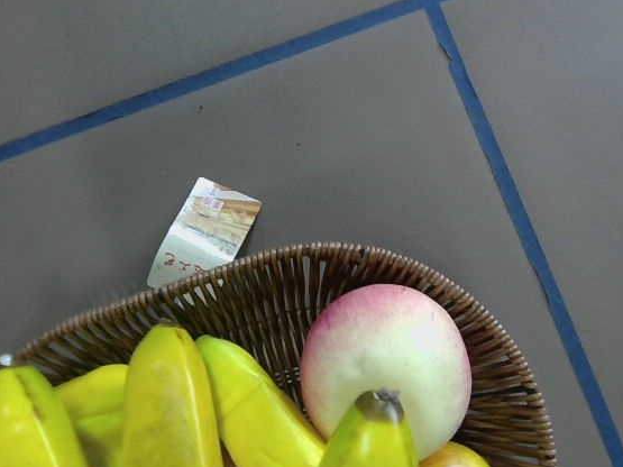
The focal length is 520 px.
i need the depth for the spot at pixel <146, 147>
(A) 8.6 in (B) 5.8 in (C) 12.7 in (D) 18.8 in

(C) 12.7 in

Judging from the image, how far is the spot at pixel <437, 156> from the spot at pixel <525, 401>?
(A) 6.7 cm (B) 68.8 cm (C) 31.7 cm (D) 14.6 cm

(D) 14.6 cm

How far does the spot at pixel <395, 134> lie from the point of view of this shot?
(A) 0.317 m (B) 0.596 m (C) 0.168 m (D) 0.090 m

(A) 0.317 m

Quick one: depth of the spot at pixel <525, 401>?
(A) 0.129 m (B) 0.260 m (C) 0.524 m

(B) 0.260 m

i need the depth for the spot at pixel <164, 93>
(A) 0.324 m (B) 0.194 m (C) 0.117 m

(A) 0.324 m

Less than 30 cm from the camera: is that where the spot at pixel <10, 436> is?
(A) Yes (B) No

(A) Yes

